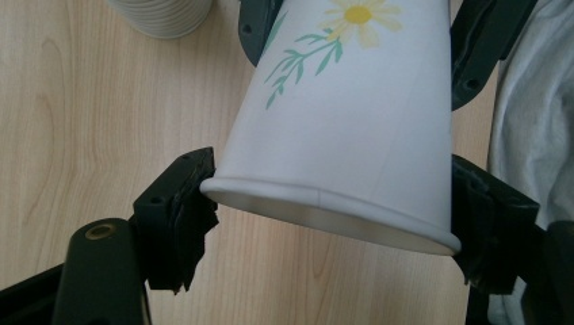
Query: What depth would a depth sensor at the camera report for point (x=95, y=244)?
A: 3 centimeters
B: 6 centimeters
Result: B
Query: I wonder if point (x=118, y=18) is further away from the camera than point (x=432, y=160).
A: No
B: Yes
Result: B
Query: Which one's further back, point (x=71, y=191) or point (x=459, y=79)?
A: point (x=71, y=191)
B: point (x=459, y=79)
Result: A
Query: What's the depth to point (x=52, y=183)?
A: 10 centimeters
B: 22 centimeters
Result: B
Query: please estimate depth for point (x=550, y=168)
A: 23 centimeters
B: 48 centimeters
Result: A
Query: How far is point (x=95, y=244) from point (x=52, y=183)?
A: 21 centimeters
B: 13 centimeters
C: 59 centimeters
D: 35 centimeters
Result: A
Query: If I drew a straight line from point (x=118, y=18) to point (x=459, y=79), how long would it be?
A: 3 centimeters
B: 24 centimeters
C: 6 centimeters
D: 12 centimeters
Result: B
